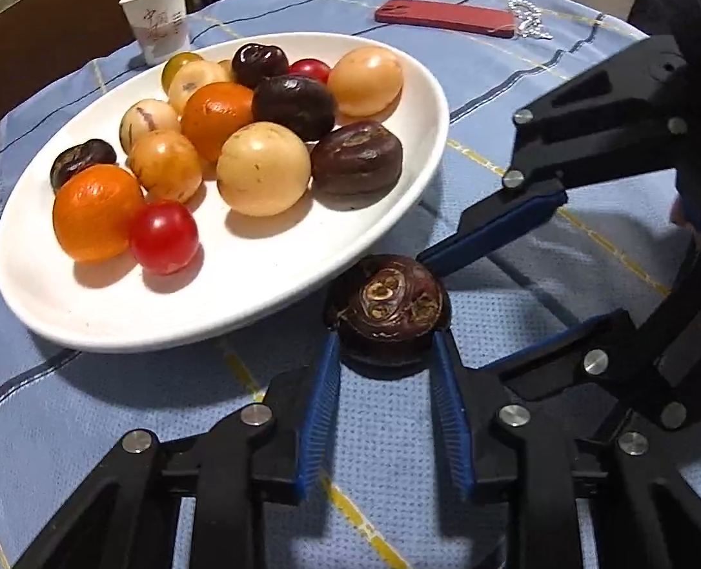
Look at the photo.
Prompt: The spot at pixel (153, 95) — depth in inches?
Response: Approximately 9.7 in.

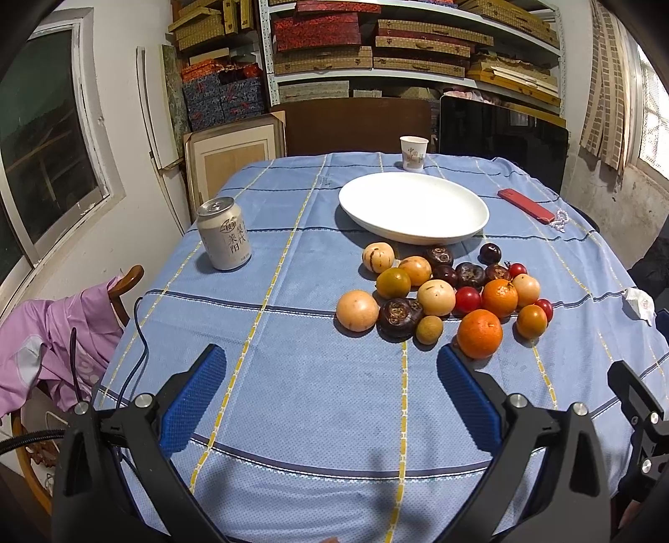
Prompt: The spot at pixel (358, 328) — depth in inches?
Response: Approximately 9.8 in.

